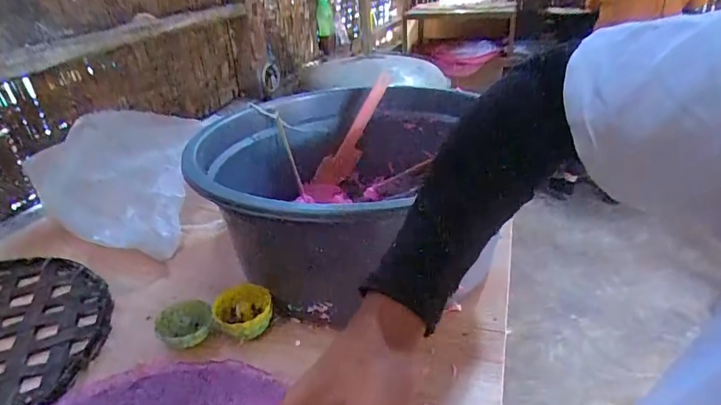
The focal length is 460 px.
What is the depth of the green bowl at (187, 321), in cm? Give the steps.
Opposite edges: (154, 324), (212, 324)
True size ≈ 6.3 cm
Size in the image = 212 - 154 = 58 px
Depth = focal length · true size / size in the image = 460 · 6.3 / 58 = 50.0 cm
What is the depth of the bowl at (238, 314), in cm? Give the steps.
Opposite edges: (211, 311), (273, 311)
True size ≈ 6.7 cm
Size in the image = 273 - 211 = 62 px
Depth = focal length · true size / size in the image = 460 · 6.7 / 62 = 49.7 cm
